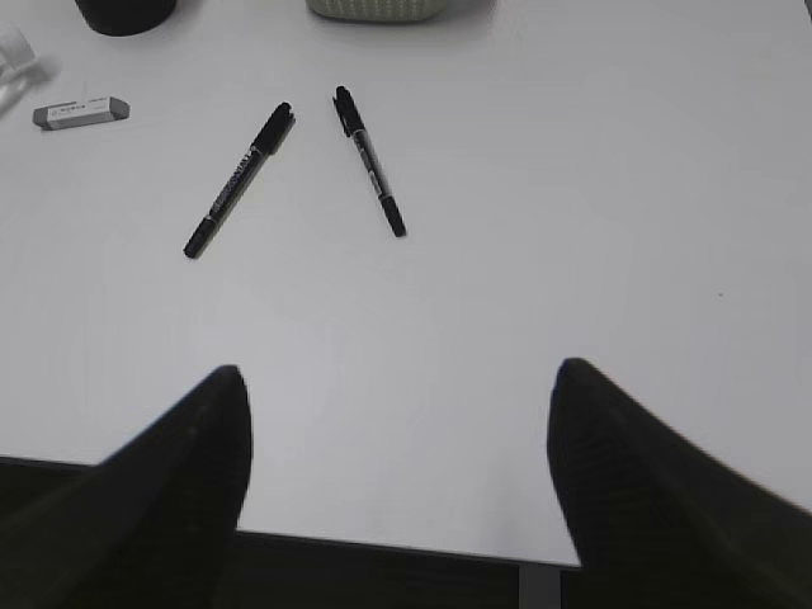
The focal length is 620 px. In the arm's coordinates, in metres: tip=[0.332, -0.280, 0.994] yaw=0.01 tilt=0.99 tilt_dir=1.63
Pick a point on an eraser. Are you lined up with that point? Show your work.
Eraser: at (83, 113)
Where the gripper would land if lowered straight down: (426, 566)
Gap right in the image ≈ -0.234 m
Gap up in the image ≈ 0.298 m
Image right, in the arm's axes = (cos(yaw), sin(yaw)) = (cos(0.01), sin(0.01)) = (1.000, 0.010)
Image up, in the arm's axes = (-sin(yaw), cos(yaw)) = (-0.010, 1.000)
Move = gap right × image right + gap up × image up = -0.234 × (1.000, 0.010) + 0.298 × (-0.010, 1.000) = (-0.237, 0.296) m
Target = tip + move = (0.332, -0.280) + (-0.237, 0.296) = (0.095, 0.016) m
Distance to move = √((-0.237)² + 0.296²) = 0.379 m
Lined up (within 0.02 m)? 0.379 ≥ 0.02, so no
